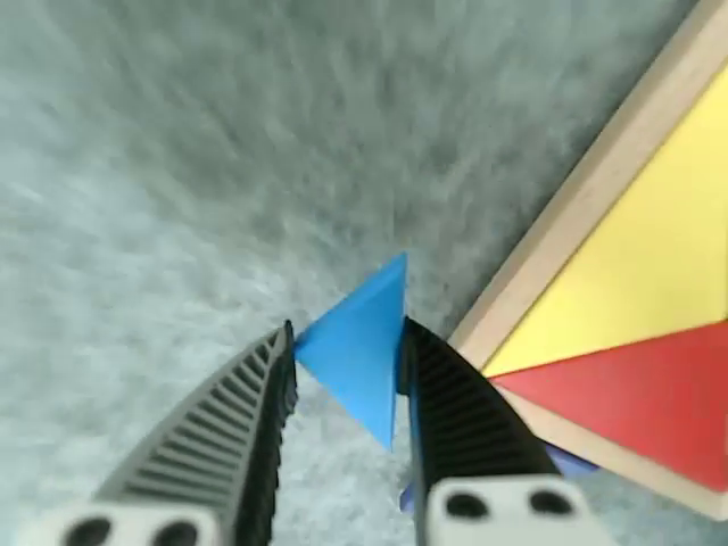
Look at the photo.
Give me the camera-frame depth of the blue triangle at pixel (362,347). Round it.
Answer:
5 inches
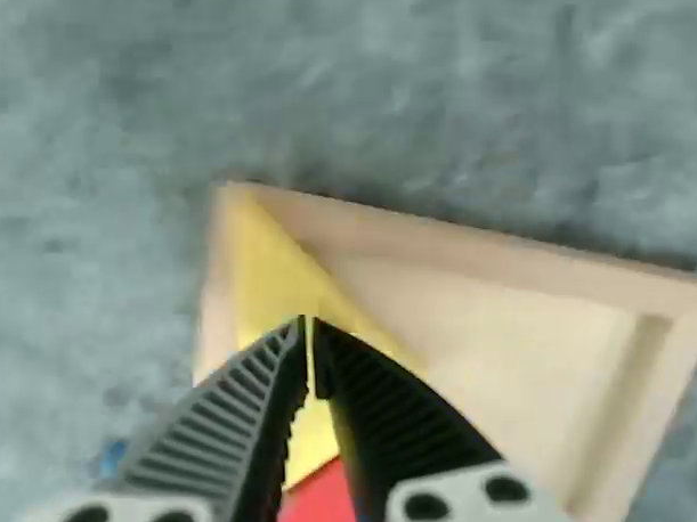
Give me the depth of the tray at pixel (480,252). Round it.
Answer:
5 inches
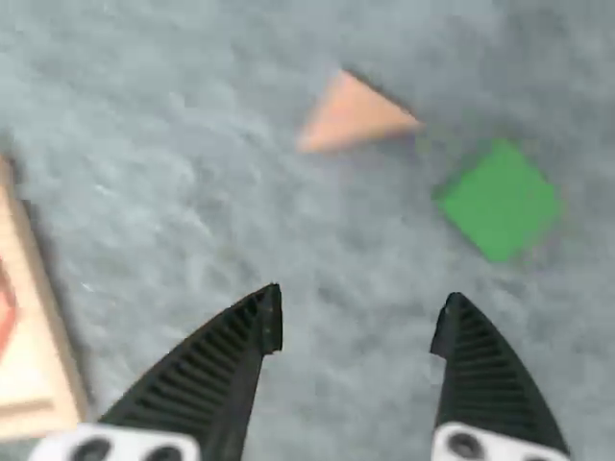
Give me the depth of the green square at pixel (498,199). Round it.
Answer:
7 inches
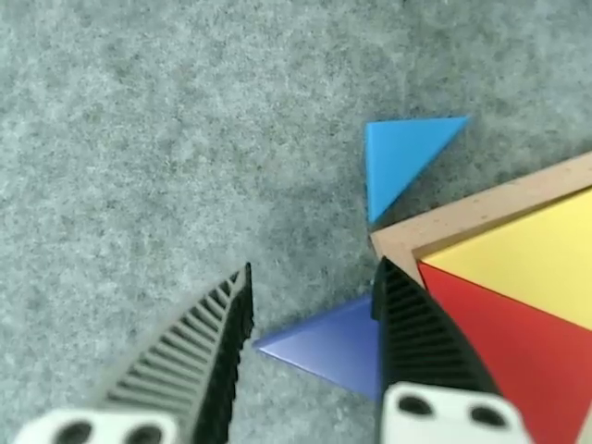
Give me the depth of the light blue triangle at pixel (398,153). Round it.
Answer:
6 inches
